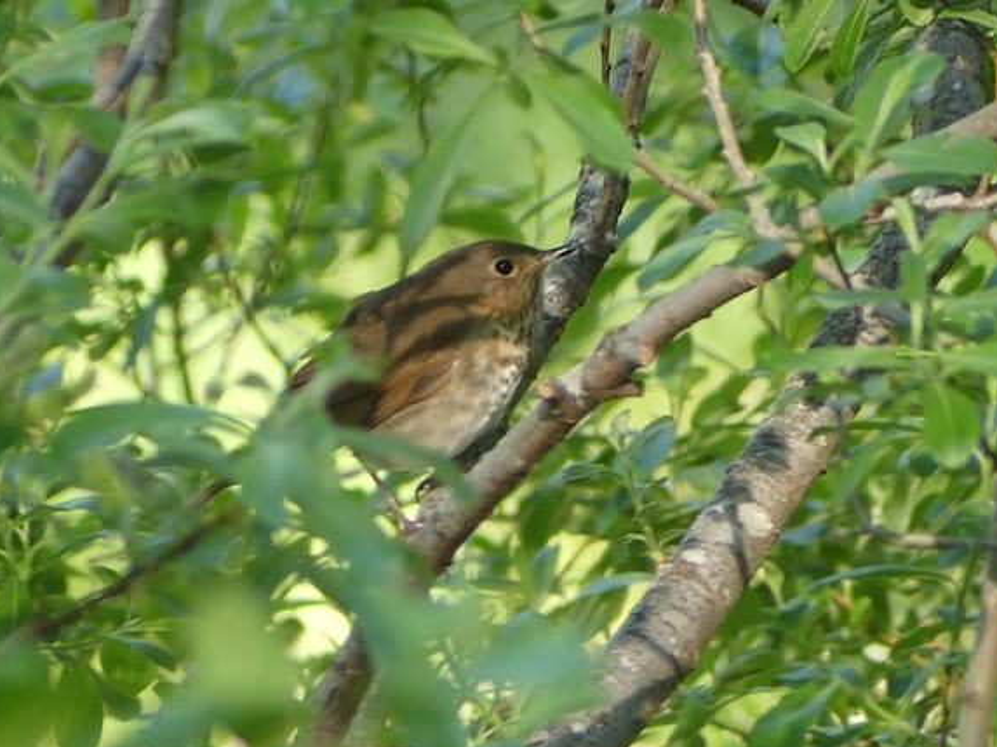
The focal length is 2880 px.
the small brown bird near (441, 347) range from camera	1.2 metres
